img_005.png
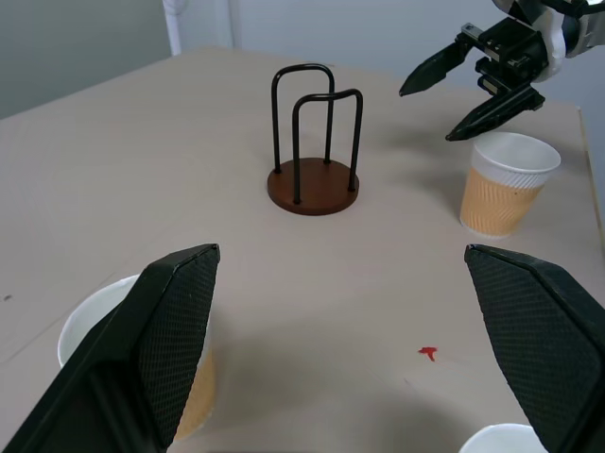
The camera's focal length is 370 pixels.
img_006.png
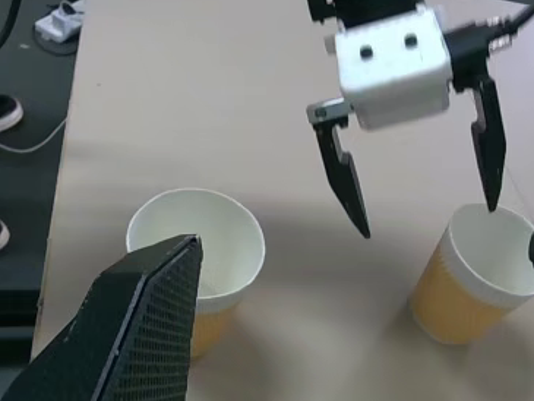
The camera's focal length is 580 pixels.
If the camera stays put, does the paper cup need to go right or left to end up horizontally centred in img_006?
Left
